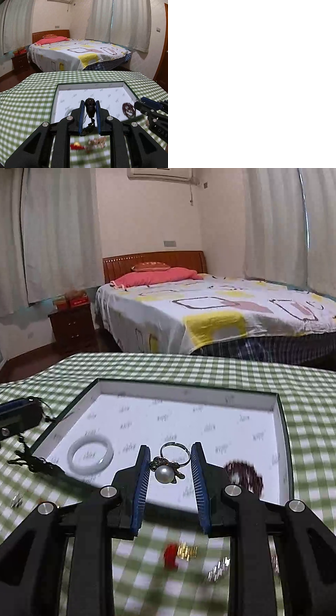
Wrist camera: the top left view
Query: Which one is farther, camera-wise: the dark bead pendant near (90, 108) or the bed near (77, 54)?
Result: bed
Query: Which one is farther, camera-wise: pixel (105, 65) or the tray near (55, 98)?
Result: pixel (105, 65)
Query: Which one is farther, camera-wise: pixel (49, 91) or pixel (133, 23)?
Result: pixel (133, 23)
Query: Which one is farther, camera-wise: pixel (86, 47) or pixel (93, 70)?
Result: pixel (86, 47)
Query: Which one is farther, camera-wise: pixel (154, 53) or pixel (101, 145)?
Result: pixel (154, 53)
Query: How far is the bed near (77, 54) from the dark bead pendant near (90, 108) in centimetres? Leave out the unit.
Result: 59.3
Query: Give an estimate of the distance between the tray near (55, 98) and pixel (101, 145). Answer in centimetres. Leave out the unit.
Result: 22.4
